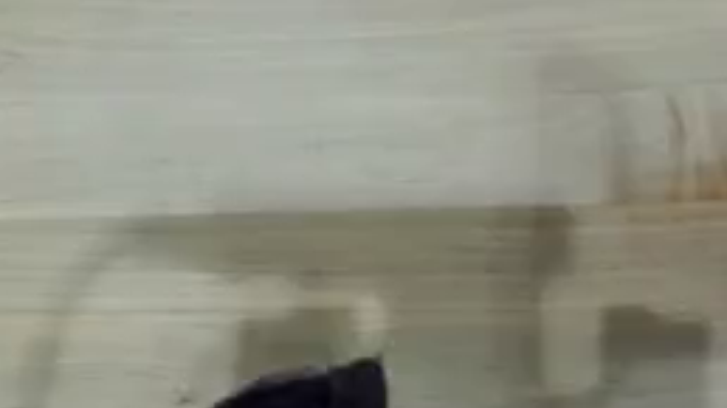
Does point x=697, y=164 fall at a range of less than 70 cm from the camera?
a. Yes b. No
a. Yes
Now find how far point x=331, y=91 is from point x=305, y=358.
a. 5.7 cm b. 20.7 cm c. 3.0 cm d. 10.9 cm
d. 10.9 cm
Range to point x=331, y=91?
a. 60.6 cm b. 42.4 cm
b. 42.4 cm
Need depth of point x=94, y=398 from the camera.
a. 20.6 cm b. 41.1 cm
b. 41.1 cm
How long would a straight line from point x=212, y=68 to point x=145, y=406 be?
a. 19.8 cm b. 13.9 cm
b. 13.9 cm
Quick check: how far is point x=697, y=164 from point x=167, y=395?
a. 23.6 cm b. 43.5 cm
a. 23.6 cm
